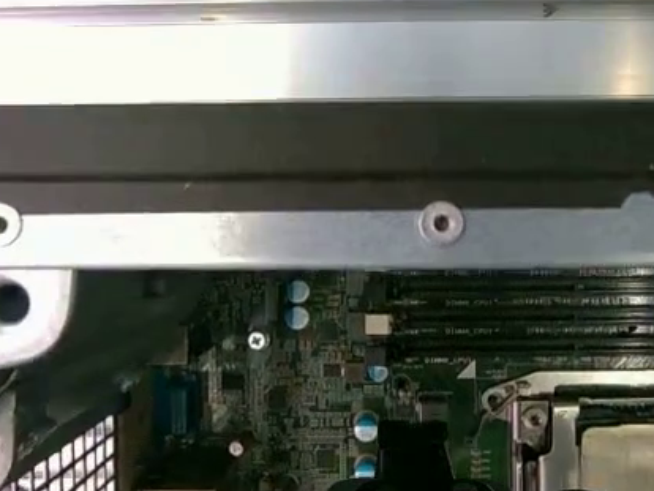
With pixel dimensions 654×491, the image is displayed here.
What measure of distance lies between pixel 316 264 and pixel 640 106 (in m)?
0.040

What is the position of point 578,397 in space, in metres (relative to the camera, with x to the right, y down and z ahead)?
(0.086, 0.052, 0.211)

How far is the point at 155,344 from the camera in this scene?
0.543ft

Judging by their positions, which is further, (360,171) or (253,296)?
(253,296)

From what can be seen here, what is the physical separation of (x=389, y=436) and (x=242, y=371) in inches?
3.34

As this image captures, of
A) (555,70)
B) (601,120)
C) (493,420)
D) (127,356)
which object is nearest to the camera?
(601,120)

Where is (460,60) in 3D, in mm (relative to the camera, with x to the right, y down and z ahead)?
(53, -73, 240)

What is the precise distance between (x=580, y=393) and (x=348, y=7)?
0.168 meters

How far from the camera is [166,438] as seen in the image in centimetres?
21.6

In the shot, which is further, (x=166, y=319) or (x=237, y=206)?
(x=166, y=319)

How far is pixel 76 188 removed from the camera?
0.072m

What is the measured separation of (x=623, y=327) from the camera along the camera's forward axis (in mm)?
211

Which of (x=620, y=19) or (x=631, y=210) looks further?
(x=620, y=19)

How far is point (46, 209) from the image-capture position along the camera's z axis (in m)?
0.073

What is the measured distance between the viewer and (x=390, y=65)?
242 millimetres

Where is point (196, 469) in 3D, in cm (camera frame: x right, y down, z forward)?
(-4.1, 7.1, 20.8)

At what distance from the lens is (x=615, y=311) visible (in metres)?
0.211

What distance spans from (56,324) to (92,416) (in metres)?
0.107

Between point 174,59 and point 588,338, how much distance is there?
0.609ft

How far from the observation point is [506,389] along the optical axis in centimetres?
21.5

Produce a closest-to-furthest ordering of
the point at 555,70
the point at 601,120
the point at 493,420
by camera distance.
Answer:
the point at 601,120, the point at 493,420, the point at 555,70

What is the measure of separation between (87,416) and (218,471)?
5.4 centimetres

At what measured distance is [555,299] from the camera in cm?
21.2
